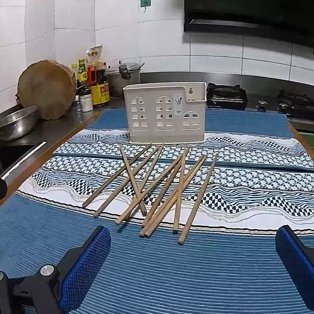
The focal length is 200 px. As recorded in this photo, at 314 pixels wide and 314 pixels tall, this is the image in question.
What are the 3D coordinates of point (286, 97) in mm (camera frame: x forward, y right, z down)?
(931, 703, -353)

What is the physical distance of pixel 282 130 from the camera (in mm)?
531

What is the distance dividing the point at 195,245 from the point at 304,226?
0.558 feet

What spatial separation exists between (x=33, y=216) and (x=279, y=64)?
55.68 inches

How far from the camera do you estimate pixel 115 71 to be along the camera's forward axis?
3.534 ft

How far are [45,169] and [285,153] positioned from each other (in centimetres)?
59.8

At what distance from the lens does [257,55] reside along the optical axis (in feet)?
3.445

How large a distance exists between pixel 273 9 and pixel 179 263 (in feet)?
4.331

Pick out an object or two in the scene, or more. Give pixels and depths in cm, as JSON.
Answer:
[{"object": "holder", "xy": [164, 113], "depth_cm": 46.8}, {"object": "gas stove", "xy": [298, 106], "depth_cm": 85.0}]

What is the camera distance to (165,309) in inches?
6.78

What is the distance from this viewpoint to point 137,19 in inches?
43.90

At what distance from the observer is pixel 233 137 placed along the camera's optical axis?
1.664 ft

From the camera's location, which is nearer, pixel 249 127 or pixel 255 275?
pixel 255 275

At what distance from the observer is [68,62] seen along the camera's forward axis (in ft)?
3.303

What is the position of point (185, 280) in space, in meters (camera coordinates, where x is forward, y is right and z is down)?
(0.202, 0.028, 0.142)

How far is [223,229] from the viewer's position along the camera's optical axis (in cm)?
26.0

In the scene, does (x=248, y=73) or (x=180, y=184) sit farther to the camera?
(x=248, y=73)

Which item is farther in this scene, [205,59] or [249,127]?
[205,59]
